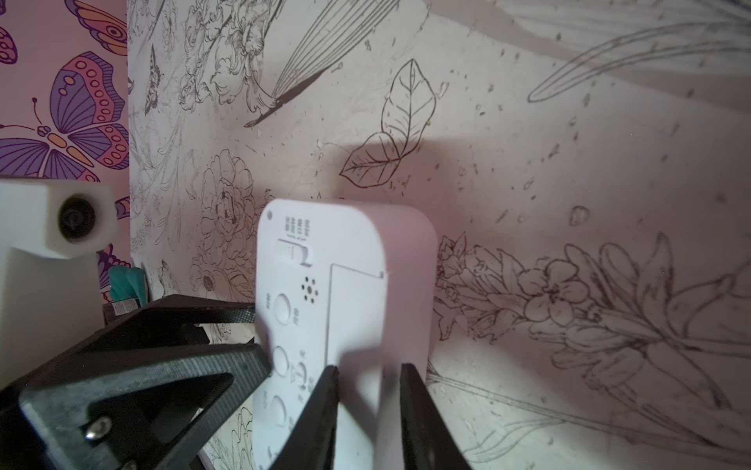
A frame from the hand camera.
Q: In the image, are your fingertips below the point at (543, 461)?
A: No.
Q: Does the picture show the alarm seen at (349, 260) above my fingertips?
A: Yes.
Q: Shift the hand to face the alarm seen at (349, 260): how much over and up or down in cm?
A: Left by 1 centimeter, up by 4 centimeters.
